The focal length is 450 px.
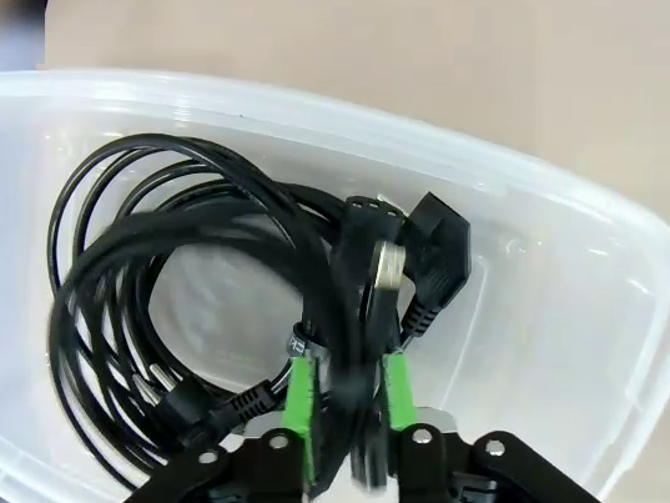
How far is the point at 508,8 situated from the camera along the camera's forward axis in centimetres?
19.9

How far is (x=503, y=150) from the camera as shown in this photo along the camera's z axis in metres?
0.219

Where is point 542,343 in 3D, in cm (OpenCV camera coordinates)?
(12.1, 5.3, 24.3)

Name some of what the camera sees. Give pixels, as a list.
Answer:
- bin (552,179)
- cables (141,267)

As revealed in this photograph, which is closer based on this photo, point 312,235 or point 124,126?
point 312,235

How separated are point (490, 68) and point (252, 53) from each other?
0.122m

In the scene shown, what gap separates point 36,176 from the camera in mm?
225

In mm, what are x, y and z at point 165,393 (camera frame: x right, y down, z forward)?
(-88, 72, 213)

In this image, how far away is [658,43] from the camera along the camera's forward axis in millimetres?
190

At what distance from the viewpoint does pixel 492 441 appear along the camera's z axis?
0.100m

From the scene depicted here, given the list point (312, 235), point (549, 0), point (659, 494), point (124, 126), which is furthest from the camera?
point (659, 494)

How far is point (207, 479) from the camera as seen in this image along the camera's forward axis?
0.090 metres

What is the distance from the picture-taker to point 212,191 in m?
0.199

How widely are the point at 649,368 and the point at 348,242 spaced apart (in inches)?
4.72

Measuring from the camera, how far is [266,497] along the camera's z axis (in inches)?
3.37

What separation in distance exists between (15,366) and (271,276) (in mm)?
181

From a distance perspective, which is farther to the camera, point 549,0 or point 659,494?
point 659,494

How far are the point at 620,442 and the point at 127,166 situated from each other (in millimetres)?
362
